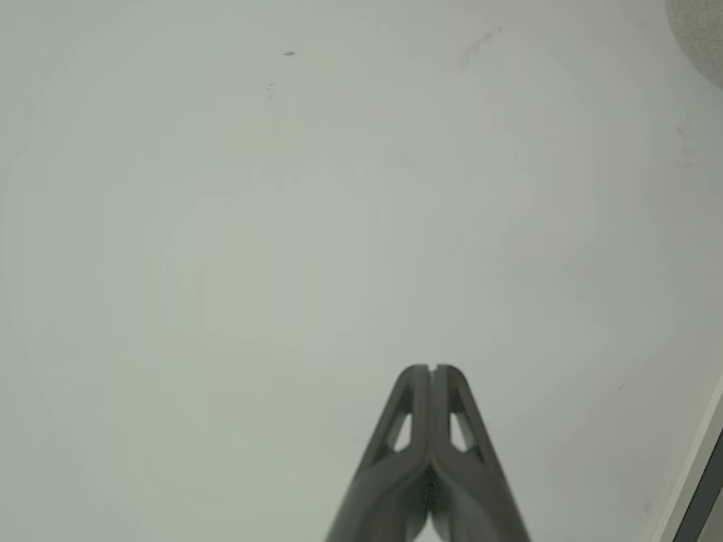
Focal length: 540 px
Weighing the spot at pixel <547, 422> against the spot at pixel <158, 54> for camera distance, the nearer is the spot at pixel <158, 54>.
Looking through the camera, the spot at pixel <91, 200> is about 58 centimetres away.
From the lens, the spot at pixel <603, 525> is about 67 centimetres away.
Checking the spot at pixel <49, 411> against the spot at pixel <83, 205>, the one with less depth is the spot at pixel <83, 205>.
